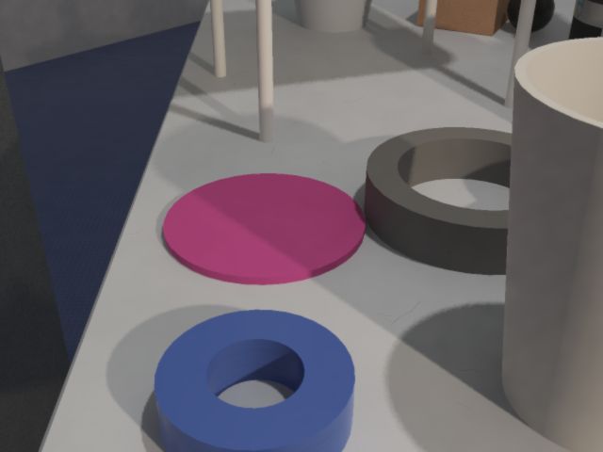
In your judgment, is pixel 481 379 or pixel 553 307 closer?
pixel 553 307

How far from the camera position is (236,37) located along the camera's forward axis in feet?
2.001

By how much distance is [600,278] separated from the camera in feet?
0.603

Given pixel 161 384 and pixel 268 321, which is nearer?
pixel 161 384

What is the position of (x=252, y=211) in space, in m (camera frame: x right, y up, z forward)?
(-0.024, 0.007, 0.346)

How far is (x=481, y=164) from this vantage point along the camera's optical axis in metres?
0.378

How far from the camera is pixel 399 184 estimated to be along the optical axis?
32.8 centimetres

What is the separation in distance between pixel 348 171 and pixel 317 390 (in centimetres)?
19.0

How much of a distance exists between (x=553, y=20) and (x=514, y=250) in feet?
1.705

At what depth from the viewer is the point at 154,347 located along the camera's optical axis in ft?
0.872

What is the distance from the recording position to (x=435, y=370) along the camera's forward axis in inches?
10.07

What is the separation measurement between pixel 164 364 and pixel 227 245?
0.097 m

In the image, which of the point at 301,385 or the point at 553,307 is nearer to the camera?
the point at 553,307

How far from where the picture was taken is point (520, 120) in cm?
19.1

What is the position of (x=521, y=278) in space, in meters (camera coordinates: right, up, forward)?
(0.066, -0.016, 0.211)

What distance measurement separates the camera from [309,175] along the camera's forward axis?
387mm
